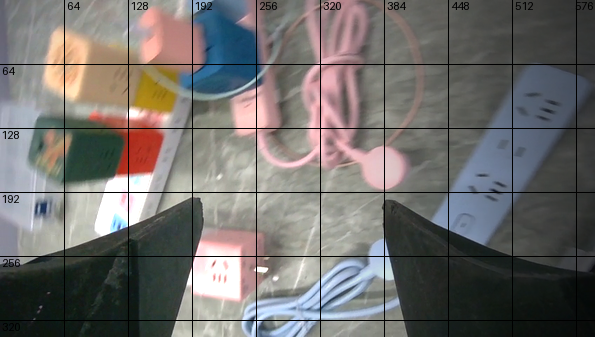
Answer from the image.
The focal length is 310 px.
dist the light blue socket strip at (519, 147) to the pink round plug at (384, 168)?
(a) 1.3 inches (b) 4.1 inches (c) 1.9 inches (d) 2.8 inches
(b) 4.1 inches
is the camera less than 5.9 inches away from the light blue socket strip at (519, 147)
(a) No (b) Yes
(a) No
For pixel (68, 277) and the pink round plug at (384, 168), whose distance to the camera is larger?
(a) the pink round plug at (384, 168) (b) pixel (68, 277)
(a) the pink round plug at (384, 168)
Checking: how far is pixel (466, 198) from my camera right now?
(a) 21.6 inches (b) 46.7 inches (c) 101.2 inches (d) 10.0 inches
(d) 10.0 inches
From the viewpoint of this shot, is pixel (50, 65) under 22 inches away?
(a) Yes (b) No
(a) Yes
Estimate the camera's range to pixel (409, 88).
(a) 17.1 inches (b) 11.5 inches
(b) 11.5 inches
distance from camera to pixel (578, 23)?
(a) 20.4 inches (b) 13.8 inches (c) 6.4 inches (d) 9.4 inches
(d) 9.4 inches
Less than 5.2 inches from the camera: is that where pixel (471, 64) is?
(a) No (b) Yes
(a) No
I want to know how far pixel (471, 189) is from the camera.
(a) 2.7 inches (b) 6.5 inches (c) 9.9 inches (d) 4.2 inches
(c) 9.9 inches
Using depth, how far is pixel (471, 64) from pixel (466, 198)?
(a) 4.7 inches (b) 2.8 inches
(a) 4.7 inches
